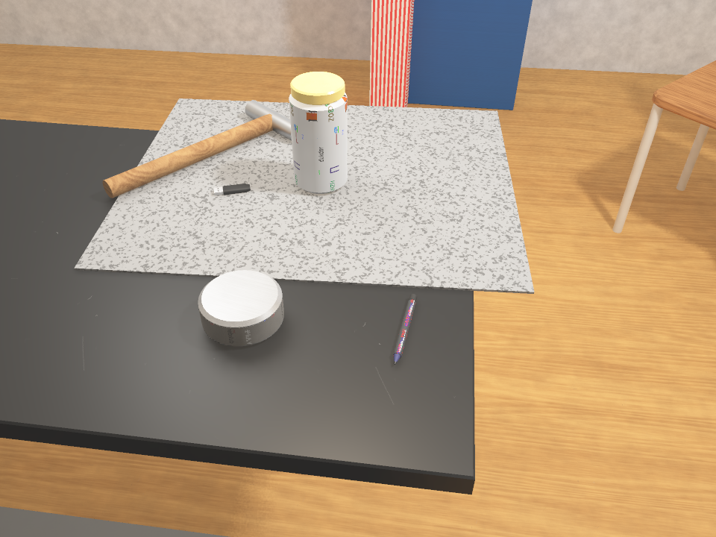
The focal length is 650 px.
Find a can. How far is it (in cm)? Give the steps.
Location: (241, 308)
Edges: (199, 315), (283, 301)
Apparent size = sqrt((283 - 199)**2 + (315 - 301)**2) = 85 px
Actual size ~ 8.3 cm
Distance from the camera = focal length * actual size / apparent size = 650 * 8.3 / 85 = 63.5 cm
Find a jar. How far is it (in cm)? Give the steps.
Location: (319, 131)
Edges: (316, 71), (323, 193)
Apparent size = sqrt((323 - 316)**2 + (193 - 71)**2) = 122 px
Actual size ~ 15.2 cm
Distance from the camera = focal length * actual size / apparent size = 650 * 15.2 / 122 = 81.0 cm
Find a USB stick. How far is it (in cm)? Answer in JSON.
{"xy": [232, 189], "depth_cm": 85.2}
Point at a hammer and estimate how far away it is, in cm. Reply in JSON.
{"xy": [201, 149], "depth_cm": 90.3}
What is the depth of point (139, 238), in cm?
78.3
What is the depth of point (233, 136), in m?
0.931
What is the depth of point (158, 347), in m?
0.653
